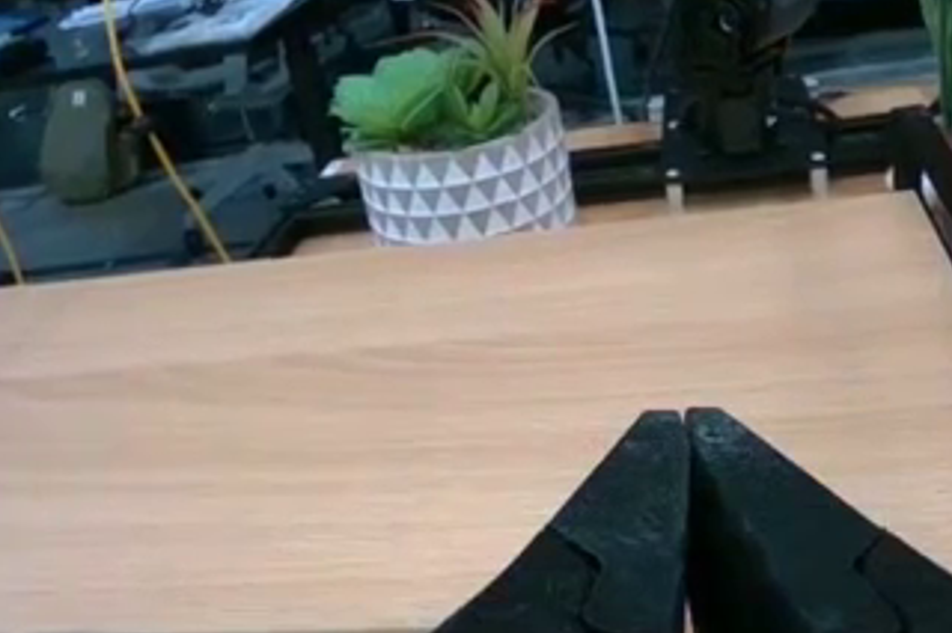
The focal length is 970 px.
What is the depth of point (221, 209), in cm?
294.2
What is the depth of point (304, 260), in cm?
39.7
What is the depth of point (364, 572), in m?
0.232
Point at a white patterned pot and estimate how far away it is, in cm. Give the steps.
Pixel: (468, 194)
Edges: (365, 195), (566, 155)
Span in the image = sqrt((566 - 365)**2 + (195 - 155)**2) = 205 px
Actual span ~ 12.5 cm
Depth = focal length * actual span / span in the image = 970 * 12.5 / 205 = 59.1 cm
